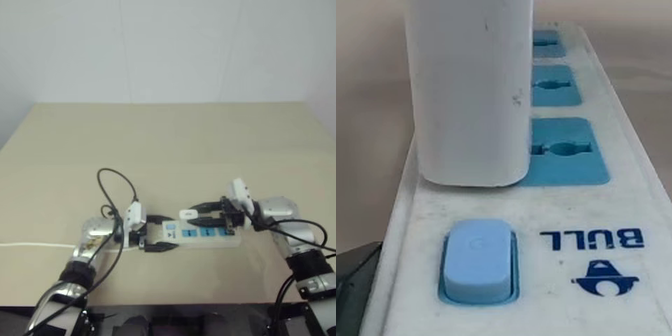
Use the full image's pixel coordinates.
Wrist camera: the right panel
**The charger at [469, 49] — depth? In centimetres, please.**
8.6 centimetres

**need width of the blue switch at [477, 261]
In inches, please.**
0.5 inches

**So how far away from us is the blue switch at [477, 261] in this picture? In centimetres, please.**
8.4 centimetres

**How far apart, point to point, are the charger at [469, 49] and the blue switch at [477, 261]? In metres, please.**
0.035 metres

